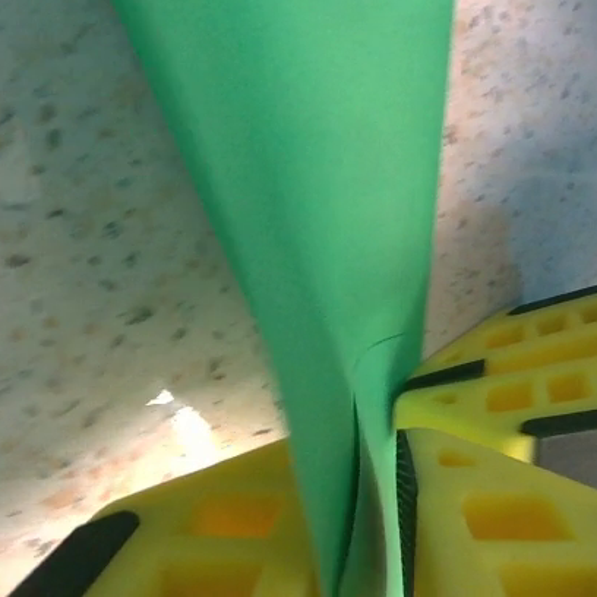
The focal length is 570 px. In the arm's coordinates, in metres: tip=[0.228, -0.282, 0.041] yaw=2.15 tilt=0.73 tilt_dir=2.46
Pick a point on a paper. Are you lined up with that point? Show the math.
Paper: pixel (309, 114)
Going straight down, the gripper lands at: (291, 393)
Offset right in the image ≈ 0.009 m
Offset up in the image ≈ 0.053 m
Image right, in the arm's axes = (cos(yaw), sin(yaw)) = (cos(2.15), sin(2.15)) = (-0.547, 0.837)
Image up, in the arm's axes = (-sin(yaw), cos(yaw)) = (-0.837, -0.547)
Move = offset right * image right + offset up * image up = 0.009 * (-0.547, 0.837) + 0.053 * (-0.837, -0.547) = (-0.049, -0.021) m
Target = tip + move = (0.228, -0.282) + (-0.049, -0.021) = (0.179, -0.303) m
Length of the move = sqrt((-0.049)^2 + (-0.021)^2) = 0.053 m
Lined up (within 0.02 m)? 0.053 >= 0.02, so no
